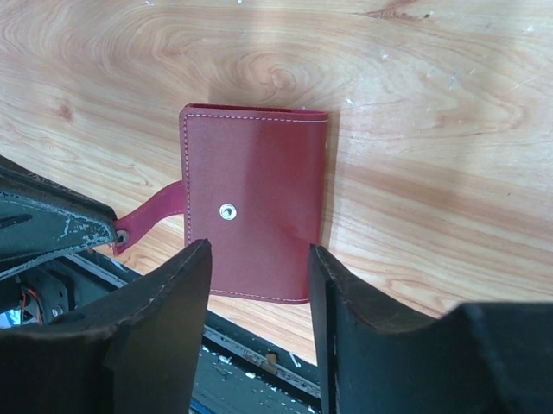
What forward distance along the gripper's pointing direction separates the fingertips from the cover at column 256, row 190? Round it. 5 cm.
